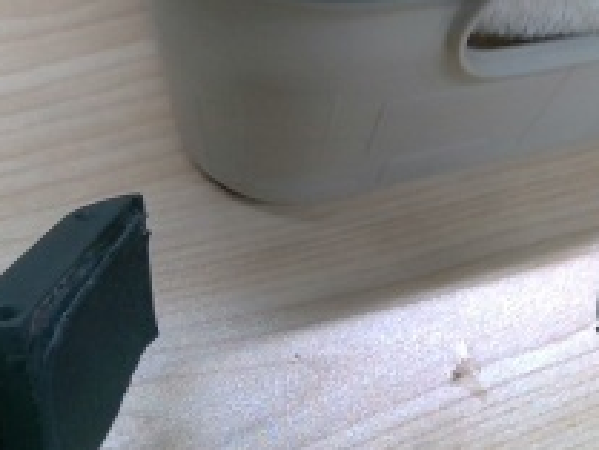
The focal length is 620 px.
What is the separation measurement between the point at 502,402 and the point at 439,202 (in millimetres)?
53

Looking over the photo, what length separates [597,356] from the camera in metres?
0.147

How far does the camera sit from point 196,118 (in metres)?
0.136

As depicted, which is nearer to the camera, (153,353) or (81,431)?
(81,431)

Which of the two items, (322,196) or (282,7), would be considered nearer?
(282,7)

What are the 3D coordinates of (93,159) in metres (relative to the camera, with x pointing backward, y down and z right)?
(-0.162, -0.017, -0.053)

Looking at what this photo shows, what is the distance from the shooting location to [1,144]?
6.35 inches

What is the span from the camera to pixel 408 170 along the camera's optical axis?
0.504 ft

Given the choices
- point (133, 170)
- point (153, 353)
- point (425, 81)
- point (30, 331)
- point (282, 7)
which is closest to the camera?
point (30, 331)

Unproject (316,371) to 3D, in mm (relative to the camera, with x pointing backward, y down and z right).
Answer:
(-140, 32, 4)

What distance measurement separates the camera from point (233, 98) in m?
0.120

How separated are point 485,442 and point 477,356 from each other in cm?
1.9

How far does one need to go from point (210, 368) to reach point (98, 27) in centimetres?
10.9

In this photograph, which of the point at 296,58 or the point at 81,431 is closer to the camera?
the point at 81,431

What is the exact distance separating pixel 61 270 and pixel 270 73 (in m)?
0.051

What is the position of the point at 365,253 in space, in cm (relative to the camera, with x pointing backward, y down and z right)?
(-15.6, 0.7, 1.7)

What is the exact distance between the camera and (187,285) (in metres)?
0.147

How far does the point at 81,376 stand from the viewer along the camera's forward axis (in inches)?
2.97

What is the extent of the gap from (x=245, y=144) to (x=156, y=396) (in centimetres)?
5.7

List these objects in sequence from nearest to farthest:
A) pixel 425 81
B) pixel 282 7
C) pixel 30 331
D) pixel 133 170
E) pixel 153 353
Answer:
pixel 30 331
pixel 282 7
pixel 425 81
pixel 153 353
pixel 133 170

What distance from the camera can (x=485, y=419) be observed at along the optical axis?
0.138 meters

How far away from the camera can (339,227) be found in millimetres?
159
